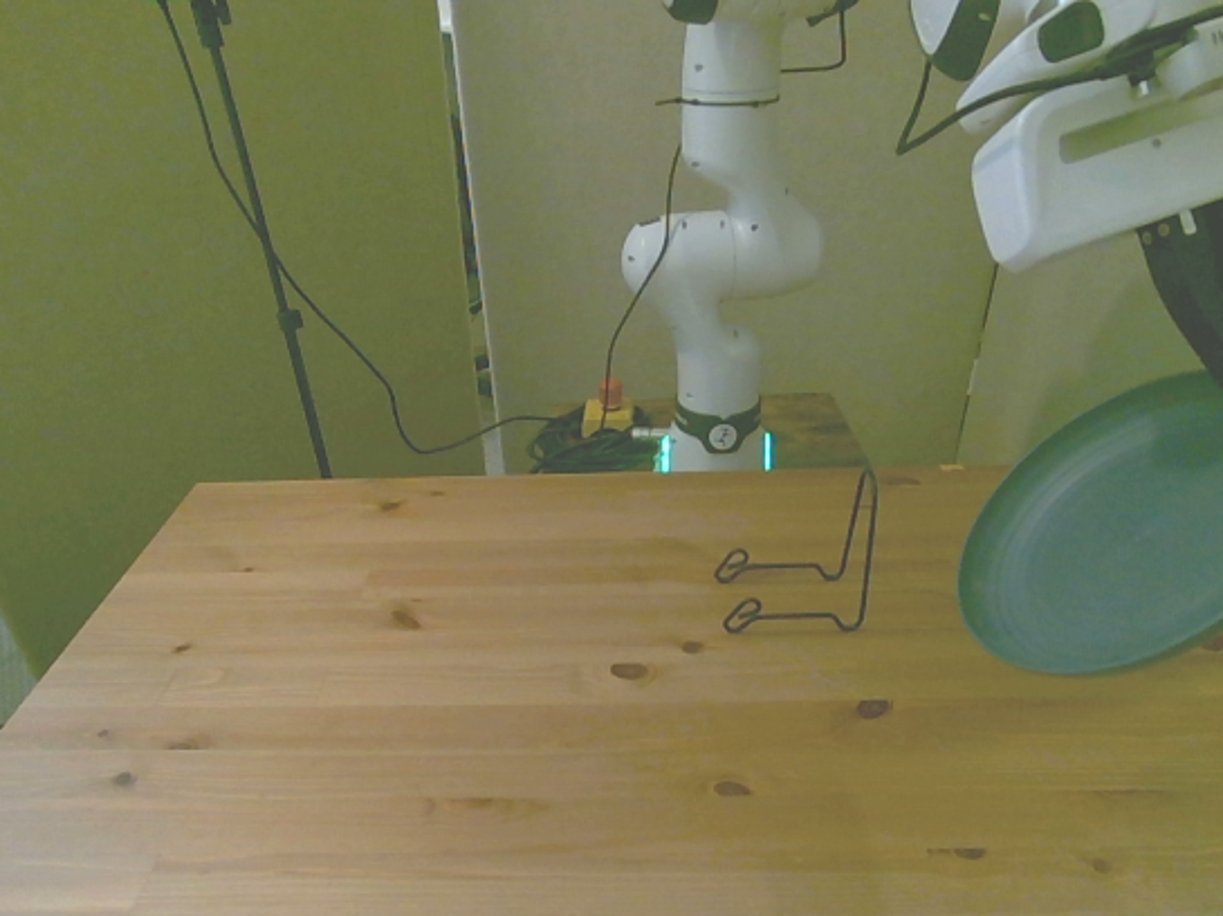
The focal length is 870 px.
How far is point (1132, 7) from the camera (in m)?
0.40
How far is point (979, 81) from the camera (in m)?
0.44
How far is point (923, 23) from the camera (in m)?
0.54
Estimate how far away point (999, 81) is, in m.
0.42
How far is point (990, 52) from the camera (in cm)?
51.6
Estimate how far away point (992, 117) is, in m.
0.45
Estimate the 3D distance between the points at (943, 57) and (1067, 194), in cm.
16.9
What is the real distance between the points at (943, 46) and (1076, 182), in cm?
16.0
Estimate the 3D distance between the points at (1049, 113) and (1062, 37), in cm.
3.2
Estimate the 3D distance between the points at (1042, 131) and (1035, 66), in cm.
2.9
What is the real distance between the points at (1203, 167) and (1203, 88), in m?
0.04
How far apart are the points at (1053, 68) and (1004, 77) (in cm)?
2.1
